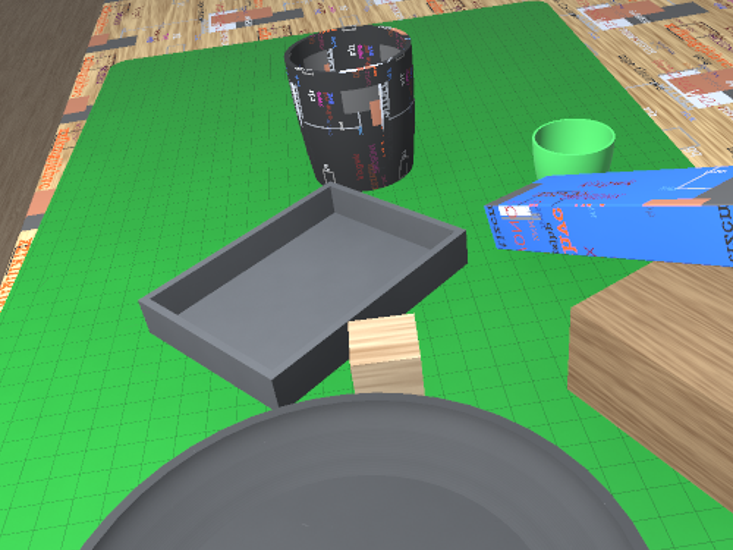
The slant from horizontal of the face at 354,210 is 89 deg.
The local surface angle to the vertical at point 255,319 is 90 deg.
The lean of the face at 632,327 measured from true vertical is 90 deg.
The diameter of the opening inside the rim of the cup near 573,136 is 4.3 cm.
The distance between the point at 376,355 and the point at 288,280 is 11.1 cm.
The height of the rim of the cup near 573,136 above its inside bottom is 2.8 cm.
